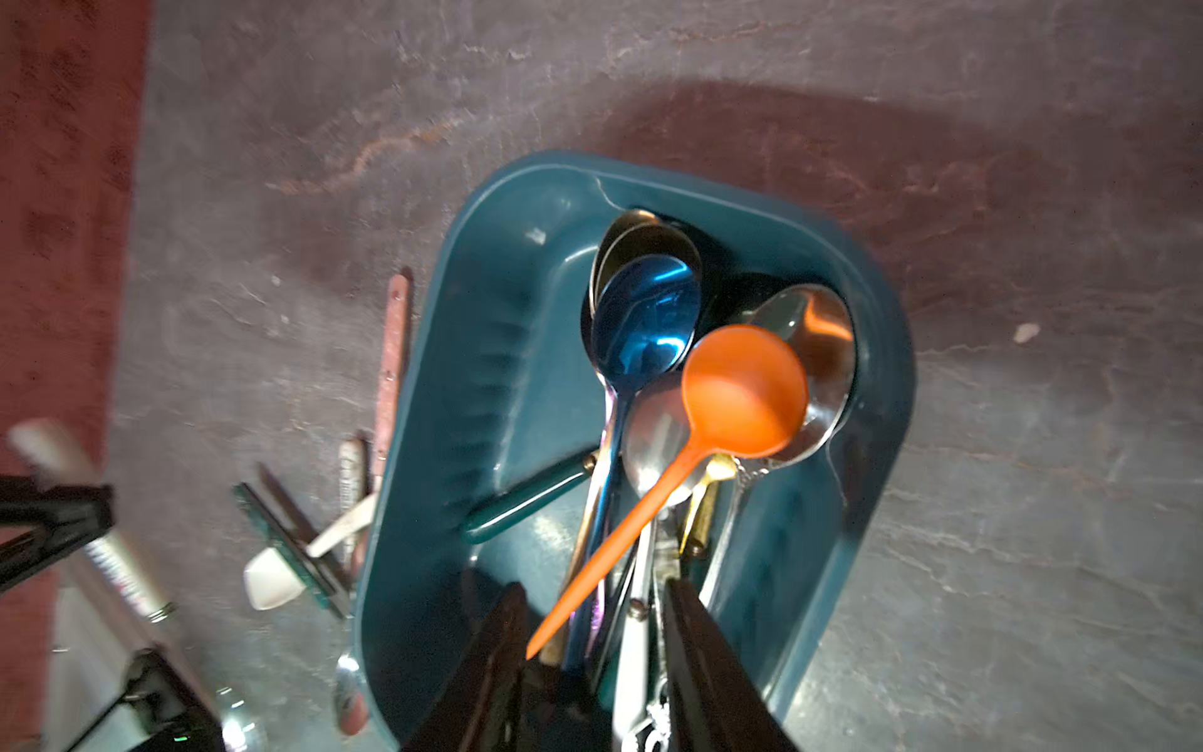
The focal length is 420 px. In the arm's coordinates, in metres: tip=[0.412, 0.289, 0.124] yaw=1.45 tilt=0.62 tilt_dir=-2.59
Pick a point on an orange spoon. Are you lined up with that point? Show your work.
Orange spoon: at (745, 395)
Spot straight below the gripper: (677, 507)
Error right in the image ≈ 0.027 m
Error up in the image ≈ 0.044 m
Image right, in the arm's axes = (cos(yaw), sin(yaw)) = (cos(1.45), sin(1.45)) = (0.121, 0.993)
Image up, in the arm's axes = (-sin(yaw), cos(yaw)) = (-0.993, 0.121)
Move = error right × image right + error up × image up = 0.027 × (0.121, 0.993) + 0.044 × (-0.993, 0.121) = (-0.040, 0.032) m
Goal = tip + move = (0.412, 0.289) + (-0.040, 0.032) = (0.372, 0.321) m
Distance to move = √((-0.040)² + 0.032²) = 0.051 m
Lined up (within 0.02 m)? 0.051 ≥ 0.02, so no
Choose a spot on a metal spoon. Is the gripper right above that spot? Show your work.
Metal spoon: at (804, 314)
Spot straight below the gripper: (677, 507)
Error right in the image ≈ 0.043 m
Error up in the image ≈ 0.067 m
Image right, in the arm's axes = (cos(yaw), sin(yaw)) = (cos(1.45), sin(1.45)) = (0.121, 0.993)
Image up, in the arm's axes = (-sin(yaw), cos(yaw)) = (-0.993, 0.121)
Move = error right × image right + error up × image up = 0.043 × (0.121, 0.993) + 0.067 × (-0.993, 0.121) = (-0.061, 0.051) m
Goal = tip + move = (0.412, 0.289) + (-0.061, 0.051) = (0.351, 0.340) m
Distance to move = √((-0.061)² + 0.051²) = 0.080 m
Lined up (within 0.02 m)? 0.080 ≥ 0.02, so no
